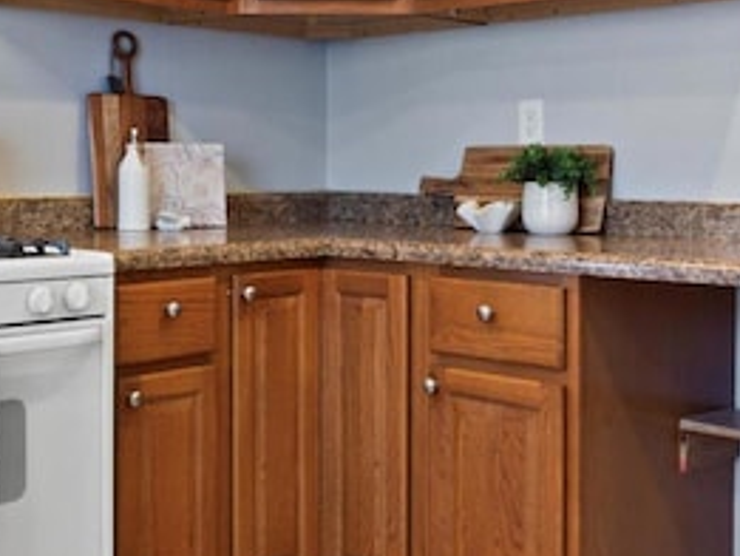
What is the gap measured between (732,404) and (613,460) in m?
0.45

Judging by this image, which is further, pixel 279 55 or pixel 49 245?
pixel 279 55

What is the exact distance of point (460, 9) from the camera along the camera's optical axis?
275 cm

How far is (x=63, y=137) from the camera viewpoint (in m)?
2.77

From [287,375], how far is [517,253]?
59 cm

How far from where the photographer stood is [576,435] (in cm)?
219

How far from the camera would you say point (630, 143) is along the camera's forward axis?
2.71m

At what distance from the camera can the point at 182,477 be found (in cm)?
236

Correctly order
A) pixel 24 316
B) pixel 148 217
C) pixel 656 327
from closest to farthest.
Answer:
1. pixel 24 316
2. pixel 656 327
3. pixel 148 217

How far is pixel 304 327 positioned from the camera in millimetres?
2546

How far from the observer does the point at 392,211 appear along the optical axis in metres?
3.21

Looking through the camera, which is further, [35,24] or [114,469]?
[35,24]

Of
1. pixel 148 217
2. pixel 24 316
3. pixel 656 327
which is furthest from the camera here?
pixel 148 217

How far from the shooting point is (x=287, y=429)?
2537mm

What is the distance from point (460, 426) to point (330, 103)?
1.30 metres

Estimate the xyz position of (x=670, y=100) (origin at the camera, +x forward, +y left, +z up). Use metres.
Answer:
(2.63, -0.66, 0.39)

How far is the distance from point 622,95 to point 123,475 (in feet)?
4.52

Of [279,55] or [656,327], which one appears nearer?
[656,327]

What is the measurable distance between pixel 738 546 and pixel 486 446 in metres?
0.67

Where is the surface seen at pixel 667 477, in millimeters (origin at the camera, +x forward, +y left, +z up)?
(2420, -583, -387)

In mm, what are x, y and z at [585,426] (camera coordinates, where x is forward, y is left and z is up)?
(2189, -384, -262)

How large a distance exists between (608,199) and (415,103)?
0.66 meters

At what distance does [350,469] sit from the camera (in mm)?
2564
